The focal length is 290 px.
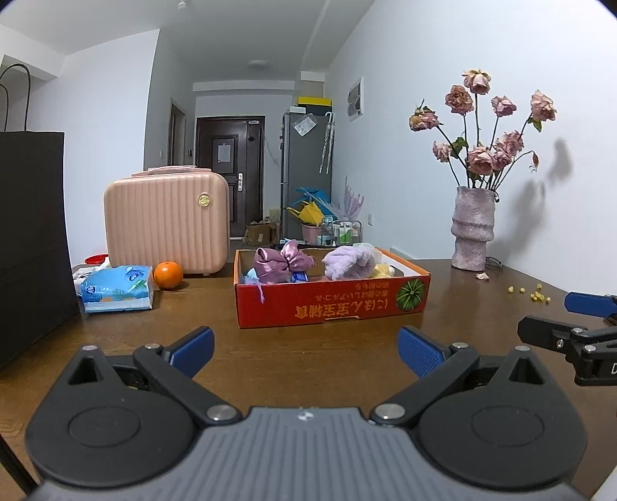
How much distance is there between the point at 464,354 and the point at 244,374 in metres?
0.279

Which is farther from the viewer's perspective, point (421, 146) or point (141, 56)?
point (141, 56)

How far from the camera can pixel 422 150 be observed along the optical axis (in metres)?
1.342

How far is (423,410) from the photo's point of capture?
61mm

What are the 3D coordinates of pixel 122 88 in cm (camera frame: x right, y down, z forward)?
(-188.7, -173.6, 210.4)

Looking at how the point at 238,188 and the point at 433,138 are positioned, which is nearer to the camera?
the point at 433,138

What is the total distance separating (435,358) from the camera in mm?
101

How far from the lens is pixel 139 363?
78 millimetres

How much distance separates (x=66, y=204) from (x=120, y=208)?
280.1 centimetres

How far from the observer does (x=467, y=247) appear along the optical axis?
74.1cm

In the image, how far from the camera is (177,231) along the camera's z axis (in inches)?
23.47

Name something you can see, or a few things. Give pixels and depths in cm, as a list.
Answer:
- dark door [230,170]: 464.1 cm
- grey fridge [307,170]: 316.2 cm

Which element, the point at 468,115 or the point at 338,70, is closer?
the point at 468,115

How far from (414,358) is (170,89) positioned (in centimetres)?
387.6

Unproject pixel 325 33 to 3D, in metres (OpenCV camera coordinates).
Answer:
(0.191, -2.317, 2.309)

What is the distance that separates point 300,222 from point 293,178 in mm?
507

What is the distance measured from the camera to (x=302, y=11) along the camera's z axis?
1.972 m

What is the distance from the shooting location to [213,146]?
4473 mm
